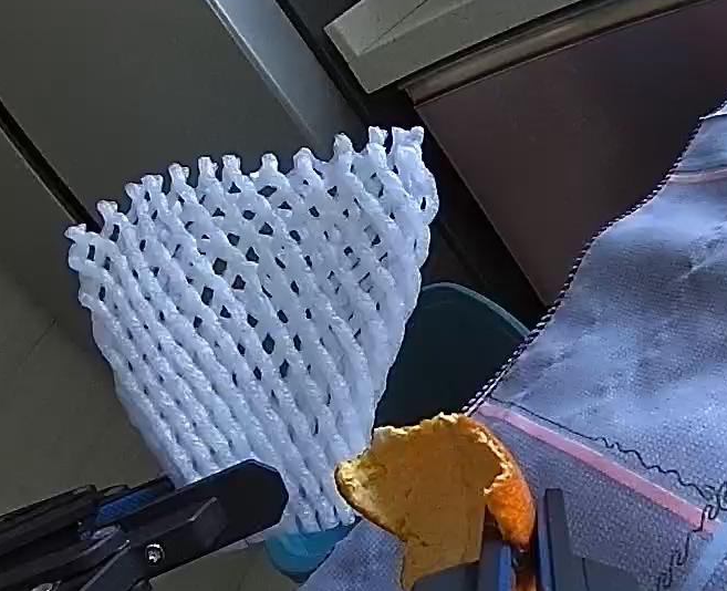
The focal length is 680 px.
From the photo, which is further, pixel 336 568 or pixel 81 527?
pixel 336 568

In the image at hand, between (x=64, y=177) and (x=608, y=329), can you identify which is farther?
(x=64, y=177)

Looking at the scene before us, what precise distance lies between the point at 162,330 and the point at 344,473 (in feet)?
0.256

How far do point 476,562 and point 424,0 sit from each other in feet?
2.476

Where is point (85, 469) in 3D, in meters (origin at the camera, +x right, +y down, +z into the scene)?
(-0.603, 0.348, 1.328)

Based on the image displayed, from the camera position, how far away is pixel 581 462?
201 mm

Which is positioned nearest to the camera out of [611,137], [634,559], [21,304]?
[634,559]

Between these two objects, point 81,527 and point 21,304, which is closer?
point 81,527

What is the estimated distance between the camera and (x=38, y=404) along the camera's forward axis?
1288 mm

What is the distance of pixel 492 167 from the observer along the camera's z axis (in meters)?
0.676

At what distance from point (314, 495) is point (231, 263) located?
6.8 cm

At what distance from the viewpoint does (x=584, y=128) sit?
0.589m

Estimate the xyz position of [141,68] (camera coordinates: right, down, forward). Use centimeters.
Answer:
(-24.7, -24.2, 67.7)

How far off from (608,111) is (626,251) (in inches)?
13.76

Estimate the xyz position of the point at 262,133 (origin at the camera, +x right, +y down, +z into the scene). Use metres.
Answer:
(-0.104, -0.160, 0.663)

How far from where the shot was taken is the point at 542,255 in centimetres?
72.5

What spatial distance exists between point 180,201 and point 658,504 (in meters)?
0.164

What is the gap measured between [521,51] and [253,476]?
1.647 ft

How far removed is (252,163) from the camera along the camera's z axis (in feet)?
2.287

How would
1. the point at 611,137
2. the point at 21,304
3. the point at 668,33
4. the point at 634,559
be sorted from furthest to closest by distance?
the point at 21,304 → the point at 611,137 → the point at 668,33 → the point at 634,559

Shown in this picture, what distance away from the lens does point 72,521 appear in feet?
0.619

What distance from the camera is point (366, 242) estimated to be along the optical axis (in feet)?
0.599

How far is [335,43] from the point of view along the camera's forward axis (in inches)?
25.75
